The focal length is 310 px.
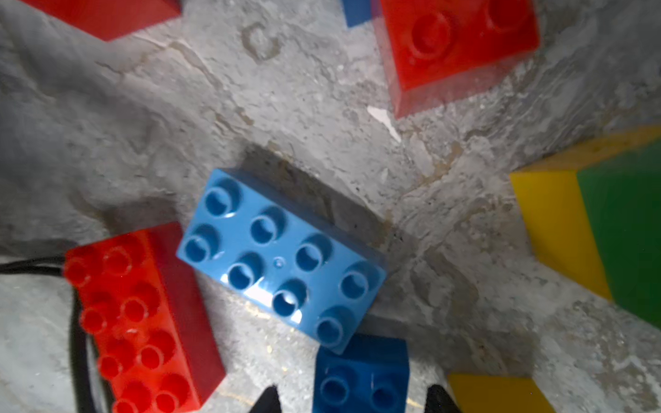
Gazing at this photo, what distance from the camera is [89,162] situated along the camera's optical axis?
0.132 meters

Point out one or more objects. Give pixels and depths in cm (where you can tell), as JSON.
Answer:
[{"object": "lego", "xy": [280, 259], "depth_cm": 10.2}, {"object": "black cord", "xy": [82, 390]}]

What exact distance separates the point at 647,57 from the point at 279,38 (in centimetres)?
12.1

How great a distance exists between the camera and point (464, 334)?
11.2cm

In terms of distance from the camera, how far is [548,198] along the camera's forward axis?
8.3cm

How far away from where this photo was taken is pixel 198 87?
0.122 metres

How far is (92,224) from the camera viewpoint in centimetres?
13.5

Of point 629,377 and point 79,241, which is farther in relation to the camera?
point 79,241

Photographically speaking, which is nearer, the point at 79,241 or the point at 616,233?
the point at 616,233

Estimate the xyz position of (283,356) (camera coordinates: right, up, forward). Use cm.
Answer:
(-1.9, -5.7, 12.6)

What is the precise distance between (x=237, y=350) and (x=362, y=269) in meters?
0.069

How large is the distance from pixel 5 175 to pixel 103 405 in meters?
0.099

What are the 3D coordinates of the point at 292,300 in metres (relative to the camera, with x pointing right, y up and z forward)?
(-0.012, -0.029, 0.102)

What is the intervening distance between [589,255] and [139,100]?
153 mm

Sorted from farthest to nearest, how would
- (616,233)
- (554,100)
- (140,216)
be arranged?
(140,216)
(554,100)
(616,233)

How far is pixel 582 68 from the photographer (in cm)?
9.9

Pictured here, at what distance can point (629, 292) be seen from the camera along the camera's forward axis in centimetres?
6.0

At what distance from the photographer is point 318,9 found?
112 mm
